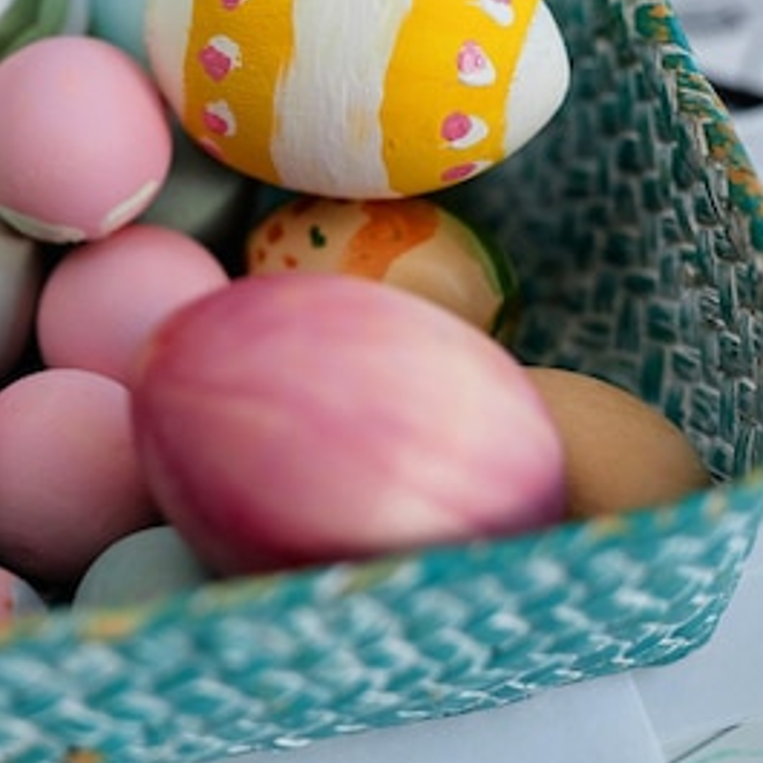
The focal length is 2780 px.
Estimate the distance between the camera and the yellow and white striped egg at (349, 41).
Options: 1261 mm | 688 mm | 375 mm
375 mm
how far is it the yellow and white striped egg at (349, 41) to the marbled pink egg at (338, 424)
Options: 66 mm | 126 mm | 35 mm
66 mm
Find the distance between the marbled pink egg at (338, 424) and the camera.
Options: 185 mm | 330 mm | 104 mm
330 mm
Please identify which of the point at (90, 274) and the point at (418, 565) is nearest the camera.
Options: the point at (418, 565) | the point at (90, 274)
the point at (418, 565)
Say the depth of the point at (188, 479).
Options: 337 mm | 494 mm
337 mm
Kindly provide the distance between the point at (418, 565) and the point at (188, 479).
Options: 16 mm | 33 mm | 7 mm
33 mm
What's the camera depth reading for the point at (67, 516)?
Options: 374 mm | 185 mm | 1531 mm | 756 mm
374 mm
